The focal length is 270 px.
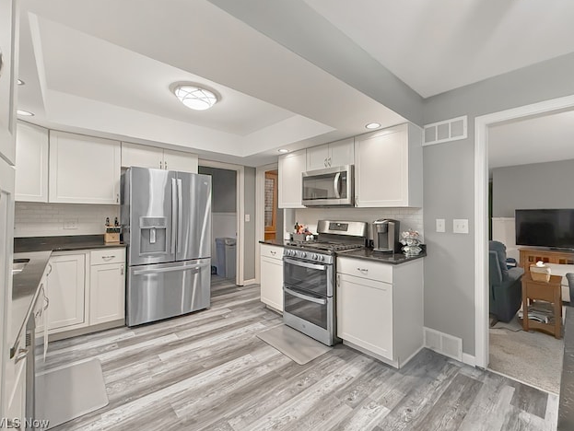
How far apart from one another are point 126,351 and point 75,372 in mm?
418

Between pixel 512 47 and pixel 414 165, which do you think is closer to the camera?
pixel 512 47

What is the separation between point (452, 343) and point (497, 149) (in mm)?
3666

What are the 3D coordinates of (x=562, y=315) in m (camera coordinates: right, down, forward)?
(3.16, 1.14, 3.05)

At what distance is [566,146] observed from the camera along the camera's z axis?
167 inches

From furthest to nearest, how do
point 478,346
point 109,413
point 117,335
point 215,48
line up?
point 117,335
point 478,346
point 109,413
point 215,48

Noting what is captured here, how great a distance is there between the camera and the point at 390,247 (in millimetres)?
2638

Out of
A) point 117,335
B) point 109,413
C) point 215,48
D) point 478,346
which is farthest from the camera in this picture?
point 117,335

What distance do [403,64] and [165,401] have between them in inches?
119

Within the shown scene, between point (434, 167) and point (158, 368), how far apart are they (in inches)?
122

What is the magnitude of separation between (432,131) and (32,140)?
156 inches

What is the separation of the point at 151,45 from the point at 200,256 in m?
2.62

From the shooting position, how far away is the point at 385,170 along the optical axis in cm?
266

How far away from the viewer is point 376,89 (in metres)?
2.00

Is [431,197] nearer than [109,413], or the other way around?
[109,413]

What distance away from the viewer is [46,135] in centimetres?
276

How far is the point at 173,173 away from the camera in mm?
3277

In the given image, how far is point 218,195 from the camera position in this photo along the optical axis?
612cm

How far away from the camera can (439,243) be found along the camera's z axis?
2535 millimetres

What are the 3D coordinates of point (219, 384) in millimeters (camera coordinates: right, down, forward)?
(-519, 1301, 2047)

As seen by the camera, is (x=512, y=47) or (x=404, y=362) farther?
(x=404, y=362)

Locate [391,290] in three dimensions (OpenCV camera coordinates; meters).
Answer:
(0.88, 0.63, 2.23)

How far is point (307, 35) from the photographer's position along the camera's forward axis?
150 cm
